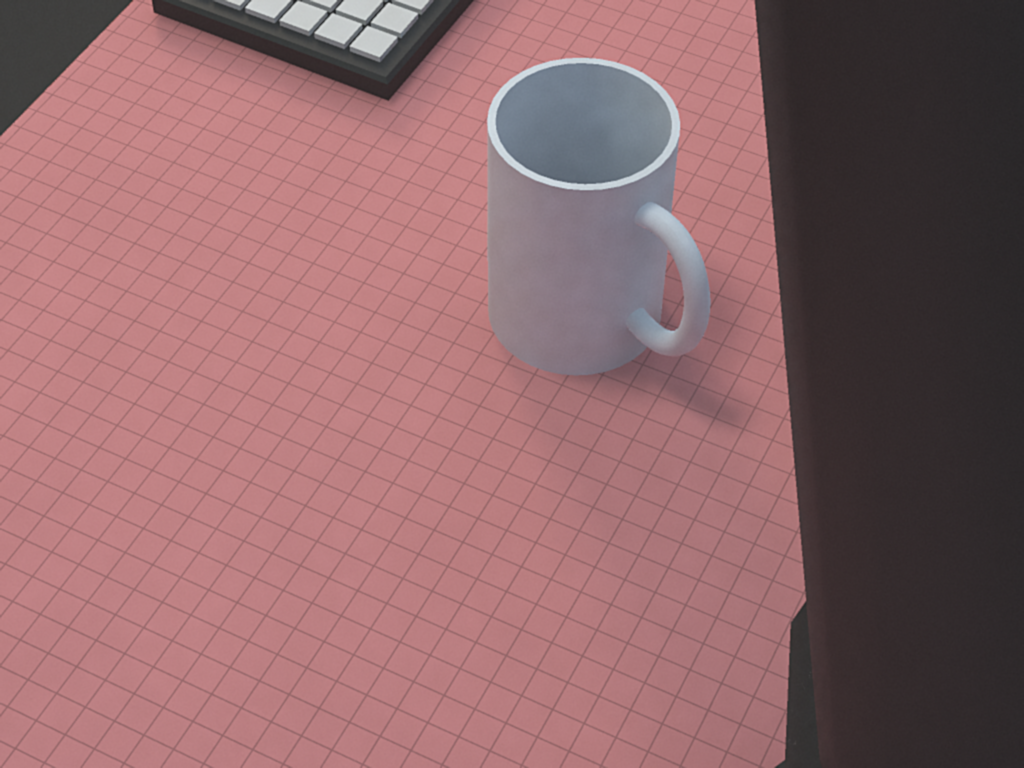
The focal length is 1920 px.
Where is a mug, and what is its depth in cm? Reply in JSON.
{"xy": [586, 237], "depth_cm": 71.8}
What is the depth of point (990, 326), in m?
0.333
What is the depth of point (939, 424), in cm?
35.6
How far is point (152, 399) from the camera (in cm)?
77.1
